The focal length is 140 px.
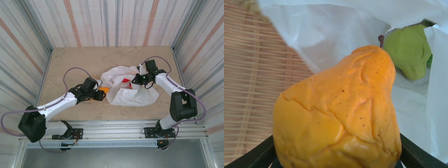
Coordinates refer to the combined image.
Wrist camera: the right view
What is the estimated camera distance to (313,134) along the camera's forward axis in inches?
2.29

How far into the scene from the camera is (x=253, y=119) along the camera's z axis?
0.493 feet

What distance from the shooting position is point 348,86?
0.069 meters

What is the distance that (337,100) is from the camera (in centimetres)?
6.4

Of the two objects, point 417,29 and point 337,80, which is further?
point 417,29

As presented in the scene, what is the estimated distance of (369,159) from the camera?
0.059 m

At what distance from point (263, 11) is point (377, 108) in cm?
15.1

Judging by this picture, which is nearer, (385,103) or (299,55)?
(385,103)

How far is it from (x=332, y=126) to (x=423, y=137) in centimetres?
23.3

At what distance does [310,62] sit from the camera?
164mm

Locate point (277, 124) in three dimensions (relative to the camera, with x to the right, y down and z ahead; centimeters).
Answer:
(-2.9, 2.1, 6.9)

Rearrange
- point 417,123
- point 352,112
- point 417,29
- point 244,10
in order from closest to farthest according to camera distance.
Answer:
point 352,112
point 244,10
point 417,29
point 417,123

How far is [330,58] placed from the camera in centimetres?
18.5

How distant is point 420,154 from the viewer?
0.062m

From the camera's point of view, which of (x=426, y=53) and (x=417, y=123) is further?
(x=417, y=123)

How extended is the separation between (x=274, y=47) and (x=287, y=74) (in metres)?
0.034

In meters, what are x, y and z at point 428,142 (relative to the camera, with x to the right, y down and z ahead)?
(0.155, 0.099, 0.222)

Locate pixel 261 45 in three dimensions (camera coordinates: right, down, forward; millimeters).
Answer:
(-83, -42, 153)

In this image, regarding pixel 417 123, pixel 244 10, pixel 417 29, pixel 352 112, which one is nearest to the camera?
pixel 352 112

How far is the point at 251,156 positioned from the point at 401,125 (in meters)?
0.215

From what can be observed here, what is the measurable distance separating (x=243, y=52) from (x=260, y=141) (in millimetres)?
100

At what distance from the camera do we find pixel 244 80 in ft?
0.497

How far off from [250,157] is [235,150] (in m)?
0.111
